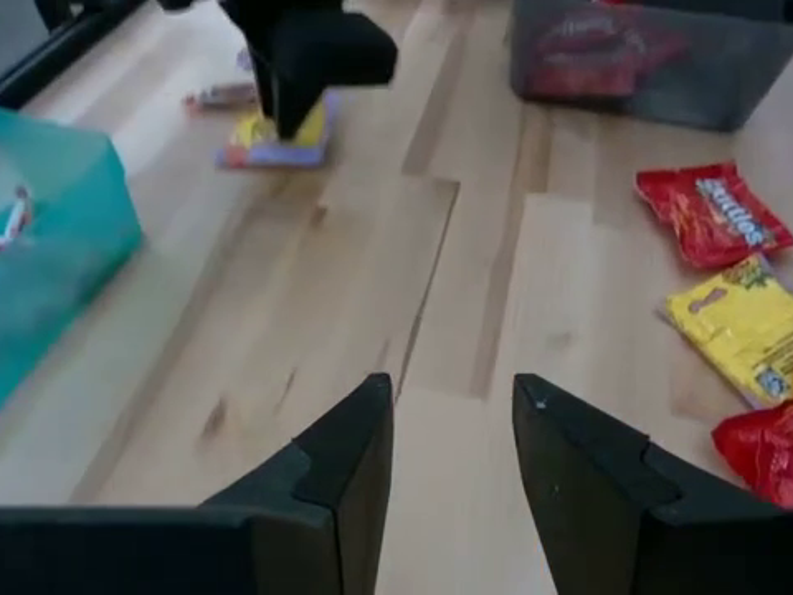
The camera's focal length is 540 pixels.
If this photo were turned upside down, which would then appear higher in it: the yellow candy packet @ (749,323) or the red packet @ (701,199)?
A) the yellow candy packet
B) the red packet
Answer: A) the yellow candy packet
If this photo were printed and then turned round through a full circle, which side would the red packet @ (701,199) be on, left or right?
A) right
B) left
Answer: A) right
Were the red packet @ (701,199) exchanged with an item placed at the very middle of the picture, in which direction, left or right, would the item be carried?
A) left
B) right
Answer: B) right
